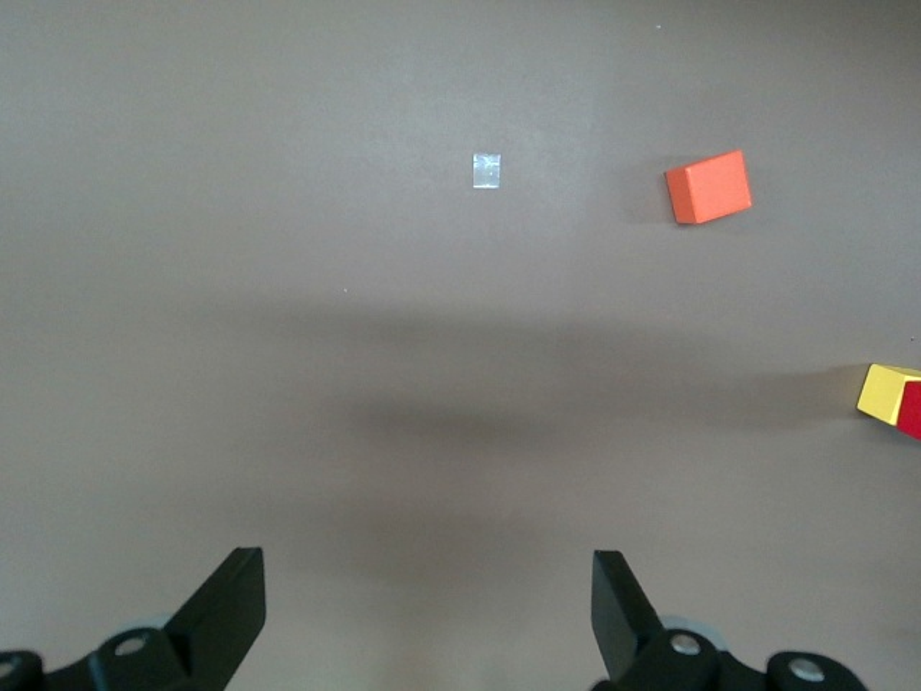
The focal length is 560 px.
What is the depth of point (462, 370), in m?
0.556
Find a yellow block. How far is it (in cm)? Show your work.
Pixel: (884, 387)
Opposite edges: (876, 416), (897, 367)
Span in pixels = √((897 - 876)² + (416 - 367)²) = 53 px
Physical span ≈ 5.1 cm
Distance from the camera = focal length · physical span / span in pixels = 560 · 5.1 / 53 = 53.9 cm
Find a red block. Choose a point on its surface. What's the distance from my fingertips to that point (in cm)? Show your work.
Where the fingertips would meet: at (429, 562), depth ≈ 16.4 cm
Red block: at (708, 187), depth ≈ 47.4 cm
Ahead = object depth - fingertip depth = 47.4 - 16.4 = 31.0 cm
Right of the fingertips ≈ 21.8 cm
Down from the fingertips ≈ -20.2 cm
Straight-line distance = √(ahead² + right² + down²) = √(31.0² + 21.8² + (-20.2)²) = 42.9 cm
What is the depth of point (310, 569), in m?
0.605
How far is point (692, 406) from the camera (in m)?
0.567
